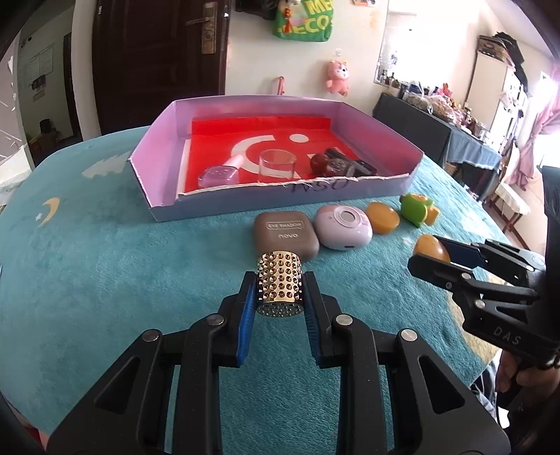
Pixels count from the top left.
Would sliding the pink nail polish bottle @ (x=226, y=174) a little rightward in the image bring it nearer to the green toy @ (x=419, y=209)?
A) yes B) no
A
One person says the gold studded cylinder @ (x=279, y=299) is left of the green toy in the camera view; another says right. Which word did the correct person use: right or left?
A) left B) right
A
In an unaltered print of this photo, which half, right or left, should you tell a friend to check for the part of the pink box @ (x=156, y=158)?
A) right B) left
B
